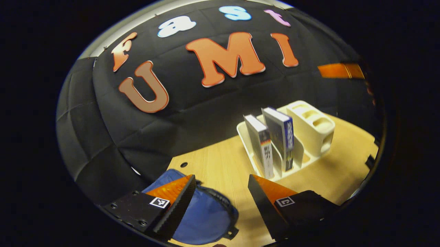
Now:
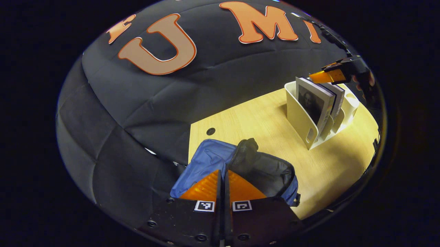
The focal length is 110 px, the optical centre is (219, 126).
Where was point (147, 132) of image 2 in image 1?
[135, 155]
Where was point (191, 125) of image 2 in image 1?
[172, 158]
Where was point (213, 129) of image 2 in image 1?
[186, 163]
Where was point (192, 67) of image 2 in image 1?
[169, 110]
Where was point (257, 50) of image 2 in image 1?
[221, 92]
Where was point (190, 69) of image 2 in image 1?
[167, 111]
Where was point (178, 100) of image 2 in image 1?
[160, 135]
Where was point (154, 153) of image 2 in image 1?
[139, 173]
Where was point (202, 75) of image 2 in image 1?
[177, 117]
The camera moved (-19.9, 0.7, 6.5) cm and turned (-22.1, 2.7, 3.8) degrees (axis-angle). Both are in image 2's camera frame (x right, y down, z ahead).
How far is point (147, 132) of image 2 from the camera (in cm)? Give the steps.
Same point in image 1: (135, 155)
Lens distortion: too large to triangulate
Estimated depth ~ 57.1 cm
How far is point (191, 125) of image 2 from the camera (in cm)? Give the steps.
Same point in image 1: (172, 158)
Lens distortion: too large to triangulate
Estimated depth ~ 71.7 cm
